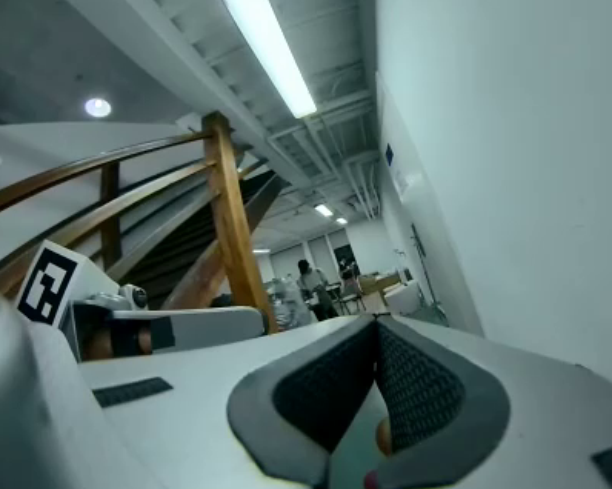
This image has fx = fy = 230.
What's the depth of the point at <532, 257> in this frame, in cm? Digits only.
45.8
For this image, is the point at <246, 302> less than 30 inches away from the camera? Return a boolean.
False
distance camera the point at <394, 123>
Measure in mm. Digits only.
1368
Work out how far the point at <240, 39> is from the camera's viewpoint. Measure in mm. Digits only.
1263
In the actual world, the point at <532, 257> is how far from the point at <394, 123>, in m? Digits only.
1.282
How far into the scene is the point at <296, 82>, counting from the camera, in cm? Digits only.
136.9
